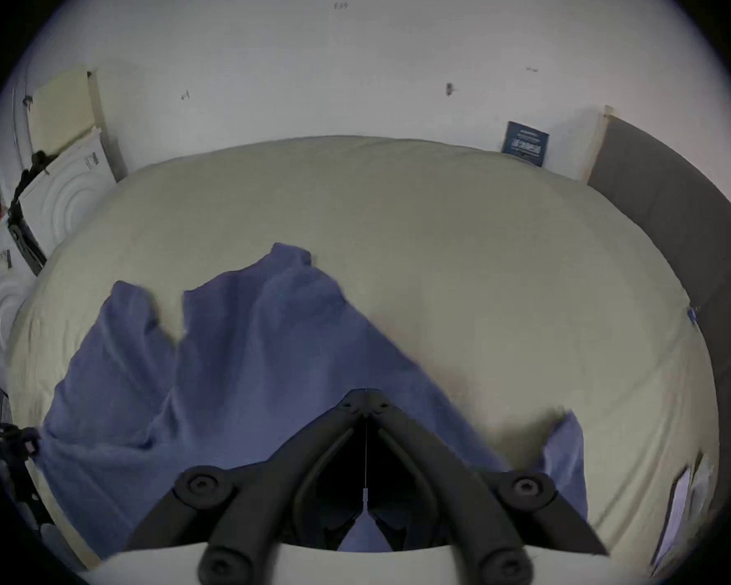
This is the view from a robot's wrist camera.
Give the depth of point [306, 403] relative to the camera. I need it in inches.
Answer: ~6.1 in
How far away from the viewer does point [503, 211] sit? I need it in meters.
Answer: ~0.311 m
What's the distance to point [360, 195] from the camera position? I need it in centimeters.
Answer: ~32.5 cm
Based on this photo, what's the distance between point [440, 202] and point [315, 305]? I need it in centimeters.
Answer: ~23.7 cm
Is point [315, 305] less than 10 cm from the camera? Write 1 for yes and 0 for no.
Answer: 0
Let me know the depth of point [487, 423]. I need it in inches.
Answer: ~5.5 in
